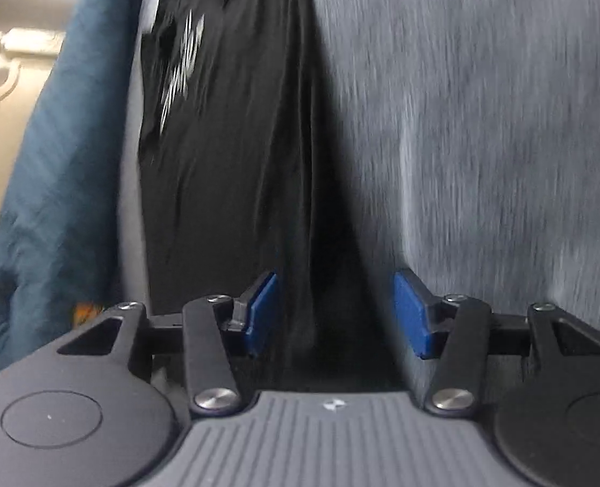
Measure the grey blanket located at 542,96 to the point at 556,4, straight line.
The distance is about 1.2 in.
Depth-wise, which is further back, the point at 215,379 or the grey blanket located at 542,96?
It would be the grey blanket located at 542,96.
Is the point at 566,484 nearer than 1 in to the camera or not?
no
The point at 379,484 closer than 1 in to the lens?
no
